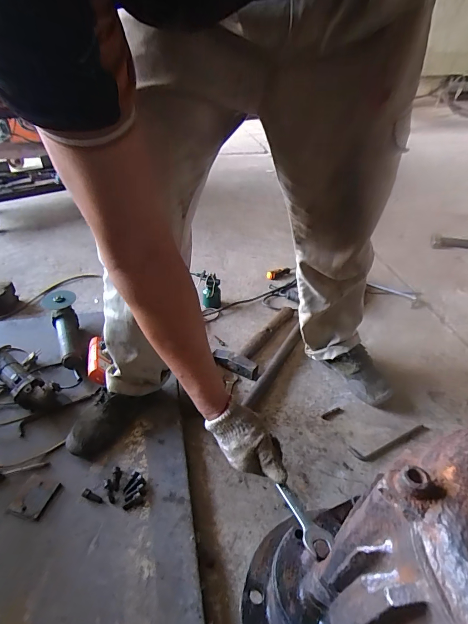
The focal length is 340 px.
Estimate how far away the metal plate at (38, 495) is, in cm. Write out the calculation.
Edge pixels: (49, 477), (20, 518)
True size ≈ 9.7 cm
Size in the image = sqrt((49 - 20)^2 + (518 - 477)^2) = 50 px
Depth = focal length * true size / size in the image = 340 * 9.7 / 50 = 66.0 cm
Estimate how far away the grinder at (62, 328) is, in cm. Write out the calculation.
Edge pixels: (52, 290), (79, 364)
True size ≈ 22.5 cm
Size in the image = sqrt((79 - 52)^2 + (364 - 290)^2) = 79 px
Depth = focal length * true size / size in the image = 340 * 22.5 / 79 = 96.8 cm
